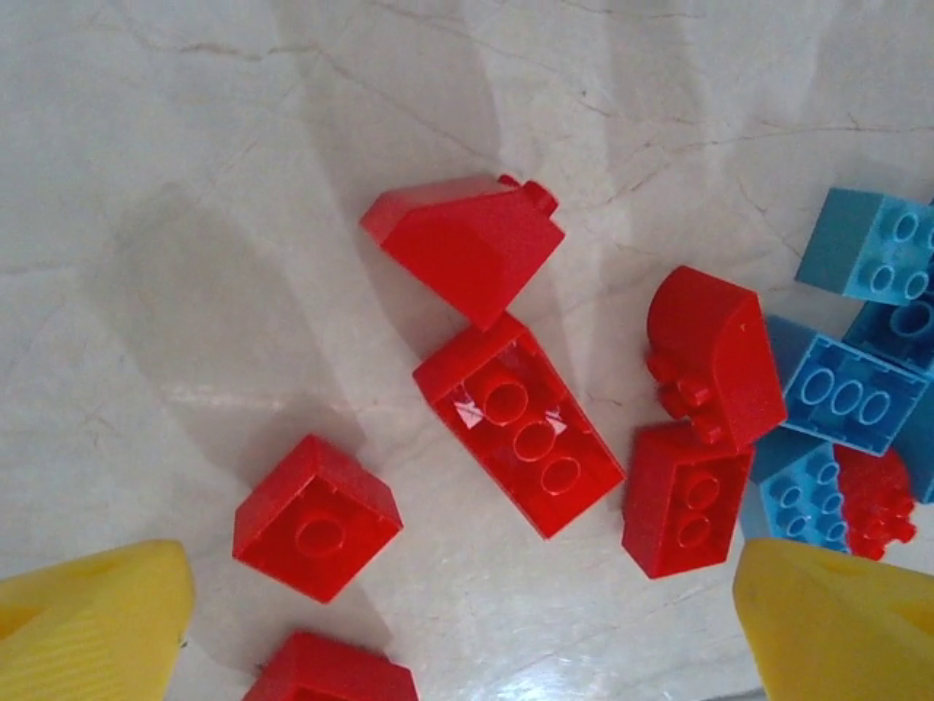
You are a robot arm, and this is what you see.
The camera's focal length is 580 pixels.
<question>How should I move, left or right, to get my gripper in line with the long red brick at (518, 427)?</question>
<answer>Right.</answer>
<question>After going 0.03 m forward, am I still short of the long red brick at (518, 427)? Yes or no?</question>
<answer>Yes.</answer>
